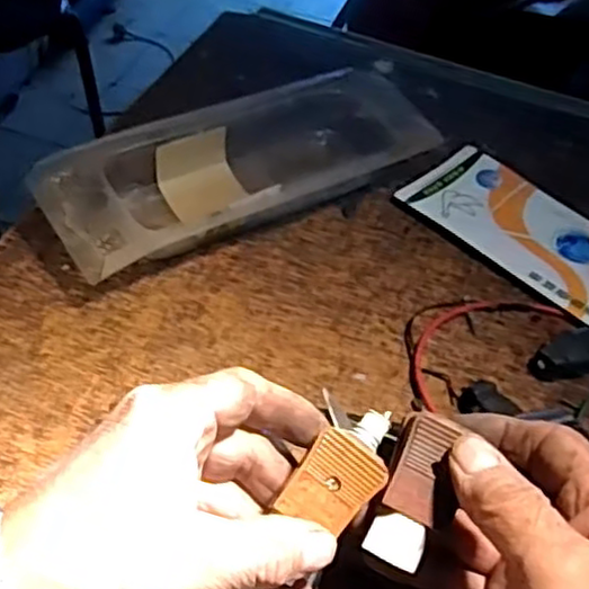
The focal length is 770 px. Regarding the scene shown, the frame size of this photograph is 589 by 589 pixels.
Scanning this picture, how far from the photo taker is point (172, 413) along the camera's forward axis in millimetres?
269

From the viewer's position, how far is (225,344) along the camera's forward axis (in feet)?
1.35

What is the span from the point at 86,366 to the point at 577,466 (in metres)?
0.24

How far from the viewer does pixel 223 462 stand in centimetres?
29.9

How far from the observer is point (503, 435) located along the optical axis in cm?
31.2

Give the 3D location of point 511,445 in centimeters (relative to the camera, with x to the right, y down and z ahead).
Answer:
(8.6, 6.1, 31.0)

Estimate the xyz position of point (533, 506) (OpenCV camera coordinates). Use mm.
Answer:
(79, 71, 260)

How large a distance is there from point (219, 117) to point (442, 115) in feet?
0.58

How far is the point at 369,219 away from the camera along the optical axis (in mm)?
496

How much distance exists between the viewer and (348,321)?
435 millimetres

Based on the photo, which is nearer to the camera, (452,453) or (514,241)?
(452,453)

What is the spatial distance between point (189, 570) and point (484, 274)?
0.967ft

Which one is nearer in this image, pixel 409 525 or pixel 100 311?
pixel 409 525

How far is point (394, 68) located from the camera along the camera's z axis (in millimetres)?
627

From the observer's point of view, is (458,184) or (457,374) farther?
(458,184)

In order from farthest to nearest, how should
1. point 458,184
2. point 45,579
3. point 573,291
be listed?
point 458,184 > point 573,291 > point 45,579

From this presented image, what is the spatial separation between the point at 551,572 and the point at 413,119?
35.7 centimetres

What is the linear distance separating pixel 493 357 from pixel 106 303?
0.22 meters

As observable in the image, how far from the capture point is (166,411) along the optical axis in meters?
0.27

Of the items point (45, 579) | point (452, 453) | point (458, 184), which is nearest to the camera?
point (45, 579)

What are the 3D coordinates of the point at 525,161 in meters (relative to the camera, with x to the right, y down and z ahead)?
(0.158, -0.090, 0.554)

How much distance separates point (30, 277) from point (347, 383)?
0.18 metres

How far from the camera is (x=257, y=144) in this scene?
0.53 meters
